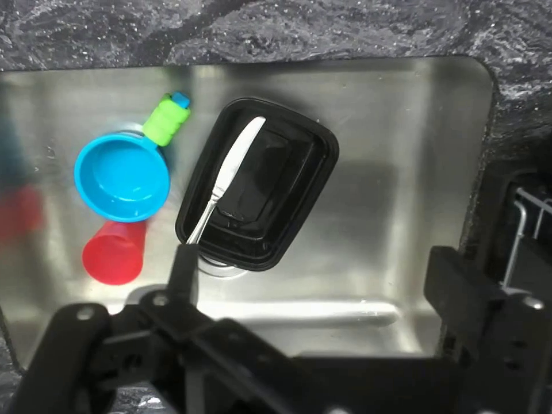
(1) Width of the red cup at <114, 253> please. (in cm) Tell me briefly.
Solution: Looks like 7.9 centimeters.
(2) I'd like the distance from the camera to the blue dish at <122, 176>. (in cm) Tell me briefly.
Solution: I'd say 56.0 centimeters.
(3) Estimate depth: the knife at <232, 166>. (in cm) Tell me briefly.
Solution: 55.1 centimeters, roughly.
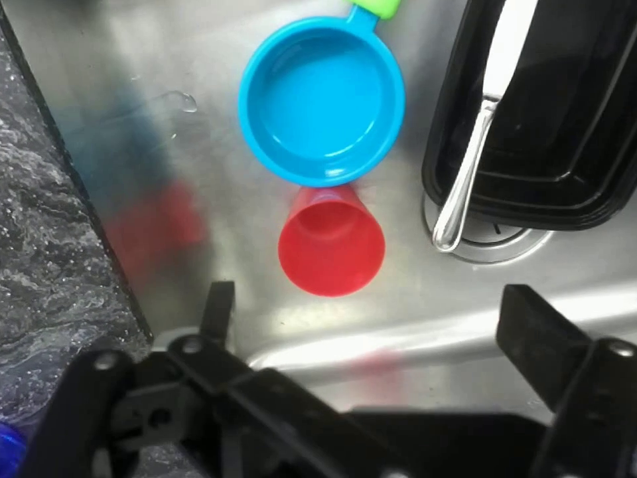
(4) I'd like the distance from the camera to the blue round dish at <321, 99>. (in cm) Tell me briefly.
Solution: I'd say 37.4 centimeters.
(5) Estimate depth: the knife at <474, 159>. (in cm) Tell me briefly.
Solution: 36.4 centimeters, roughly.
